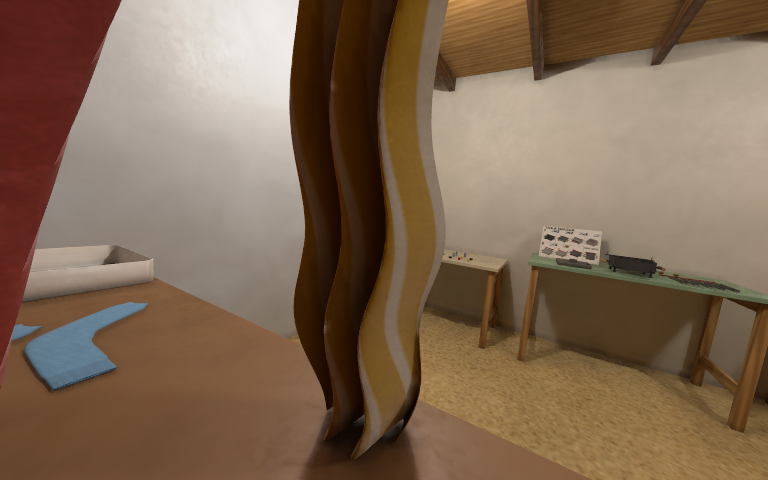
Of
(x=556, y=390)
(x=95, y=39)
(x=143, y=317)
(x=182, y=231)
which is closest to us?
(x=95, y=39)

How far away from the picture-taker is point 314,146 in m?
0.276

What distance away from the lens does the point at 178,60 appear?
136.0 cm

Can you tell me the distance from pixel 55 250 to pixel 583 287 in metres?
3.312

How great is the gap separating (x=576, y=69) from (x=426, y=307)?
2.654 meters

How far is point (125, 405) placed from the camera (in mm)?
425

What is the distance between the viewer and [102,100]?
45.55 inches

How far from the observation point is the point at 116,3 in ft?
0.313

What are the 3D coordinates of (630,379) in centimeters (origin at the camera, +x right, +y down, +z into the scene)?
(183.6, 103.9, 207.0)

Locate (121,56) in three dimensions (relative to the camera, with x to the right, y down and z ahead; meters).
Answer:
(-1.121, -0.784, 1.187)

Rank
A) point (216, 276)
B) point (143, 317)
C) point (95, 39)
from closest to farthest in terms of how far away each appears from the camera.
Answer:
point (95, 39)
point (143, 317)
point (216, 276)

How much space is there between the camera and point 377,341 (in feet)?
1.032

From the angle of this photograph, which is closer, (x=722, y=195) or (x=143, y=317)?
(x=143, y=317)

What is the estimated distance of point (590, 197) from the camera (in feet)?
7.859

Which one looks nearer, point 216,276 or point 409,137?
point 409,137

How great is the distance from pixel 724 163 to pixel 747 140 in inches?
6.98

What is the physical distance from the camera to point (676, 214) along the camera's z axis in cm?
213.3

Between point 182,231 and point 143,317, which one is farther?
point 182,231

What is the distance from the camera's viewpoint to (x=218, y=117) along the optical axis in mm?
1553

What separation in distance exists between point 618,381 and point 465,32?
9.375 ft

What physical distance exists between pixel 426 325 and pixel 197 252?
200.5cm

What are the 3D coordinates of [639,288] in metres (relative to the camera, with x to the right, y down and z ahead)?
(2.085, 0.396, 2.269)

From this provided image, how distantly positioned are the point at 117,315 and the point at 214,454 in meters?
0.567
